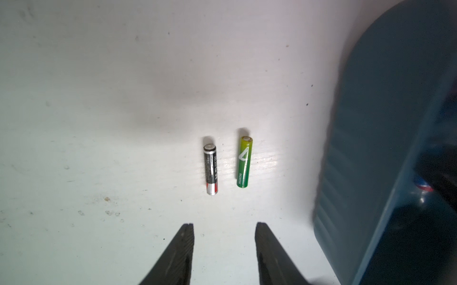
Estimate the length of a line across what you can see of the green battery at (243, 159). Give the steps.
Physical span ~ 4.3 cm
Opposite edges: (240, 187), (246, 136)
Apparent span = sqrt((246 - 240)**2 + (187 - 136)**2) = 51 px
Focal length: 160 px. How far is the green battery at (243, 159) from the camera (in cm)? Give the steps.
Distance = focal length * physical span / apparent span = 160 * 4.3 / 51 = 13.5 cm
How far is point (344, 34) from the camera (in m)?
0.11
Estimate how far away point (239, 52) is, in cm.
10.4
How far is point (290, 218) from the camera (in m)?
0.18
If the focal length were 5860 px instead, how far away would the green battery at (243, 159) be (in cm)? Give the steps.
Distance = focal length * physical span / apparent span = 5860 * 4.3 / 51 = 494.1 cm
